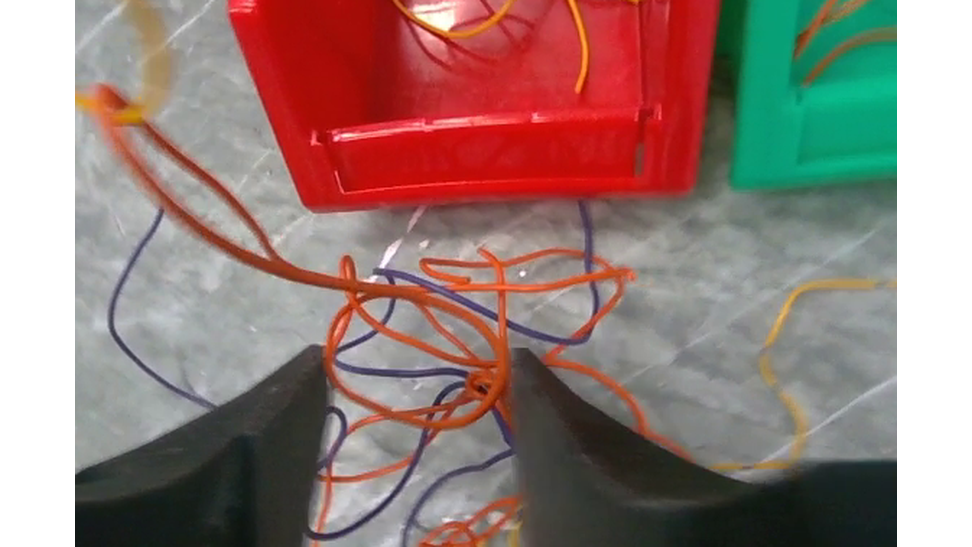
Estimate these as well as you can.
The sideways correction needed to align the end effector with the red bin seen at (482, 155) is 0.02 m right.
